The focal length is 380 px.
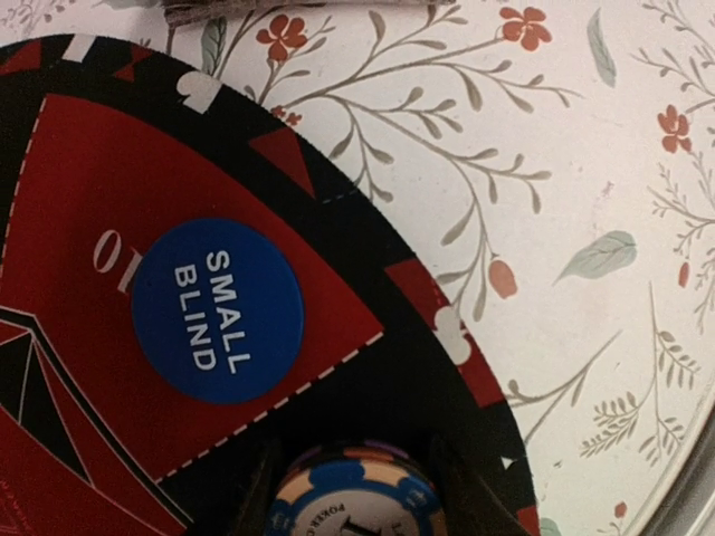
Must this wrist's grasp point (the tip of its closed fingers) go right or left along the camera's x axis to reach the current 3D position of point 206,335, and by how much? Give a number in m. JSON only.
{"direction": "left", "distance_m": 0.038}

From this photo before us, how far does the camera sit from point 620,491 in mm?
95

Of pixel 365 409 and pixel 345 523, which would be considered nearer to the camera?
pixel 345 523

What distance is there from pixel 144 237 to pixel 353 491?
3.26 inches

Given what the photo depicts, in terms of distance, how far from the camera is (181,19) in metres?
0.087

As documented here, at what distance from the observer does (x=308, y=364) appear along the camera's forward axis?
3.69 inches

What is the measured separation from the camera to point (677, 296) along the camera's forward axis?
0.094 metres

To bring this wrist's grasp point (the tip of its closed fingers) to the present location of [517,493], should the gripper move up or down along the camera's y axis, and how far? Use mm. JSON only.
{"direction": "down", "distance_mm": 18}

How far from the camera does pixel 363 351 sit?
9.3cm

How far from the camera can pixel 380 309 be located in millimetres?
93

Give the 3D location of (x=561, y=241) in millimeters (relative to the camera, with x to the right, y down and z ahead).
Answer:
(57, -6, 94)

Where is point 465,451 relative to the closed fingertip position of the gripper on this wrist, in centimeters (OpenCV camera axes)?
(3.0, 0.0, 0.0)

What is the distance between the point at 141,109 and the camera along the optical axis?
3.69 inches

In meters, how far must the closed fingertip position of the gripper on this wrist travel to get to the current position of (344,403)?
0.016

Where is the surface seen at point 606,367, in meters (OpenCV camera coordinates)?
(0.076, 0.031, 0.095)

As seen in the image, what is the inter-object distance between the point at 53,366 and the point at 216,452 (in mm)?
64

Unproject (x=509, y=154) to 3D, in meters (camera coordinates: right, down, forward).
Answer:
(0.042, -0.029, 0.094)

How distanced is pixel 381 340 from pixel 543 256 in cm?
4.9

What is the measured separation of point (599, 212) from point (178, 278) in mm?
117

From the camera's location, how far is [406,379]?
93 mm

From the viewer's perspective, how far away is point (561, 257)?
0.094 meters

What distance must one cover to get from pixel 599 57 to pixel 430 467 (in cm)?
13.0

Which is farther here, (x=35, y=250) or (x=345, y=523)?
(x=35, y=250)

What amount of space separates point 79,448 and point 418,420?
0.113 m
